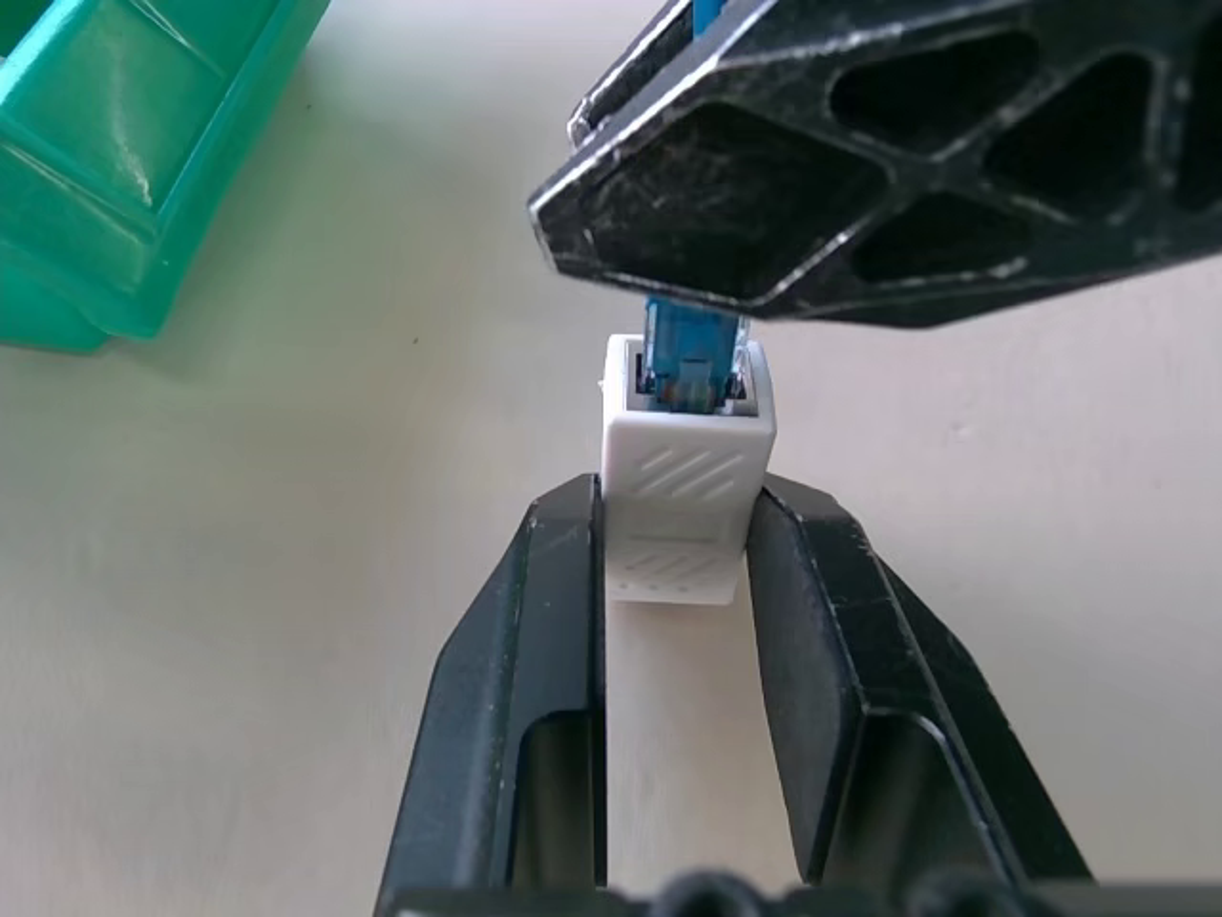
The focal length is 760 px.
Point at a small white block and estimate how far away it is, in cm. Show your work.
Location: (680, 472)
Endpoints: (602, 467), (764, 473)
Apparent size = √((764 - 602)² + (473 - 467)²) = 162 px
Actual size ≈ 1.9 cm
Distance from the camera = focal length · actual size / apparent size = 760 · 1.9 / 162 = 8.9 cm
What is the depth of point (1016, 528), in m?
0.120
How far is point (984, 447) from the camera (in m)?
0.128
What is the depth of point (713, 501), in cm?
9.1
